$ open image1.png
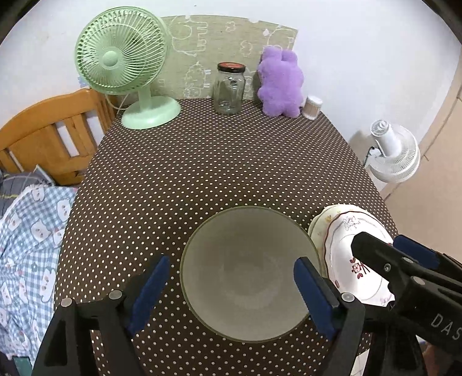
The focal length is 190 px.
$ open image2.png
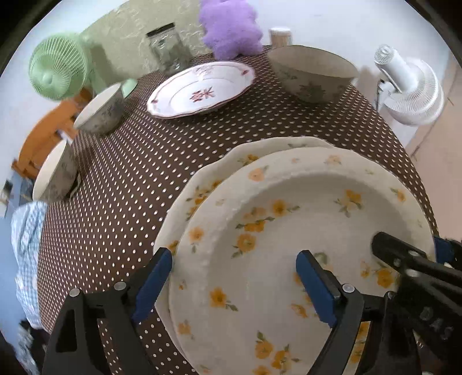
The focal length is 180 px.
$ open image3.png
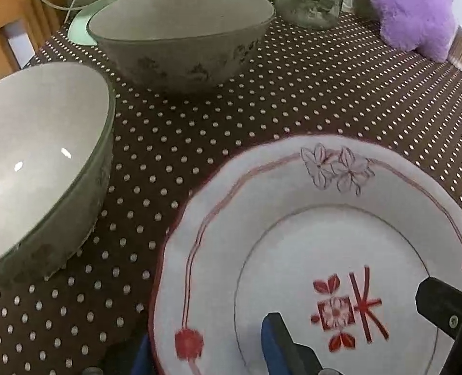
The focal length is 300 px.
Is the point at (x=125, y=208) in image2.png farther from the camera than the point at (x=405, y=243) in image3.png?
Yes
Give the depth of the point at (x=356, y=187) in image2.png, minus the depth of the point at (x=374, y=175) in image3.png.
-3.8 centimetres
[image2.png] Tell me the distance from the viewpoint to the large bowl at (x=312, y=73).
13.7 centimetres
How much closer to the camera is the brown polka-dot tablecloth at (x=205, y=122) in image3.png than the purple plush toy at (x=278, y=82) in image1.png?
24.8 centimetres
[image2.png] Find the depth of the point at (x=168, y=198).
17.9 centimetres
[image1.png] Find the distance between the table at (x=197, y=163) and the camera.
35.7 centimetres
